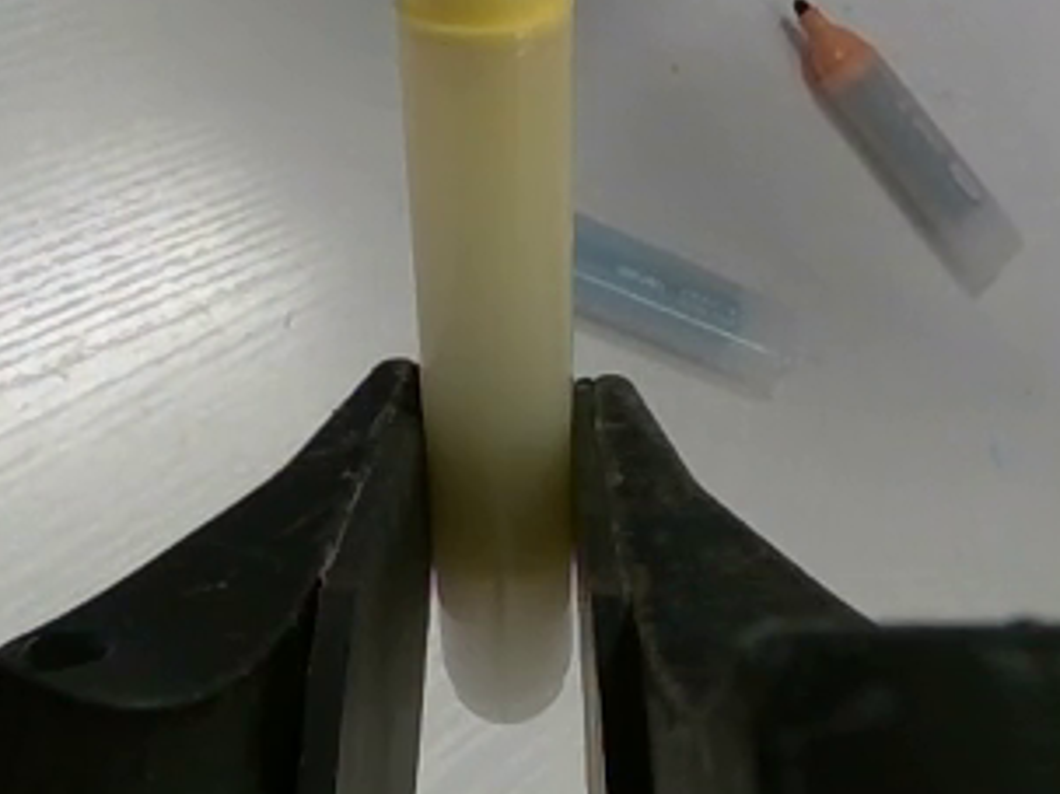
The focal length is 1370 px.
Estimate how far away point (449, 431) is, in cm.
12.1
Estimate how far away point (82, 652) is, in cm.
7.4
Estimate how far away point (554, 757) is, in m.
0.046
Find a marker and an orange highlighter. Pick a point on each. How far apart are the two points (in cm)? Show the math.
Marker: at (484, 1), depth ≈ 10.3 cm
Orange highlighter: at (911, 155), depth ≈ 41.1 cm
Difference across the image ≈ 11.2 cm
Depth difference = 41.1 − 10.3 = 30.8 cm
Total distance = √(difference across the image² + depth difference²) = √(11.2² + 30.8²) = 32.8 cm
